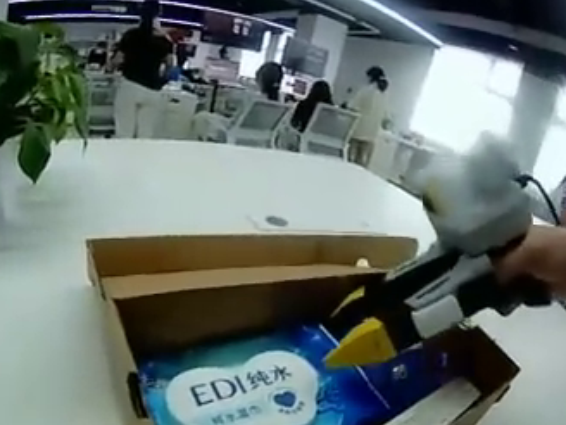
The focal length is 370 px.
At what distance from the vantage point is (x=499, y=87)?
13.682 feet

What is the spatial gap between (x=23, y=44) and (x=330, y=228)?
0.56 metres

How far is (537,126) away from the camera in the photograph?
3.76 meters

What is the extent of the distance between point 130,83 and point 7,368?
104.25 inches

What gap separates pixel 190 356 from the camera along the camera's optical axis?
0.24 metres

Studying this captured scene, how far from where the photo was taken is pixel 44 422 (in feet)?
0.59

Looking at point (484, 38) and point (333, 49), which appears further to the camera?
point (333, 49)

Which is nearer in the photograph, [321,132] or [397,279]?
[397,279]

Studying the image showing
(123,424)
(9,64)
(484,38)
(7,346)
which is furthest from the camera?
(484,38)

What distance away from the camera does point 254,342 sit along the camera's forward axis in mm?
265

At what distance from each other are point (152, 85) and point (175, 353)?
2.67 metres

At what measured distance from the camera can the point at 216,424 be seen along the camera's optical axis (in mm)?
188

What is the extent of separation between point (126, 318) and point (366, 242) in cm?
29.8

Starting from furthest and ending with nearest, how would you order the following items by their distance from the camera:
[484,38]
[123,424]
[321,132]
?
1. [484,38]
2. [321,132]
3. [123,424]

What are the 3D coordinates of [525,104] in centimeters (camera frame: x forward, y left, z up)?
(387.7, -315.0, 161.6)

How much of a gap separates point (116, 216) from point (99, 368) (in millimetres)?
299

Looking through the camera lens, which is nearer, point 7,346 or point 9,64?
point 7,346

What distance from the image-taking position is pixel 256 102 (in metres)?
2.58

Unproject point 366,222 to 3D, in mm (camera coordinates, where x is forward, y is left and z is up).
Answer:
(759, -177, -16)

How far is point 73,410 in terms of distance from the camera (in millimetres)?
199

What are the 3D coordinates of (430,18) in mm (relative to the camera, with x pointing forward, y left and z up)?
(4446, -2137, 2929)

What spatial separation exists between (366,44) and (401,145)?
8.529 feet

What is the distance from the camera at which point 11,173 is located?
40.1cm
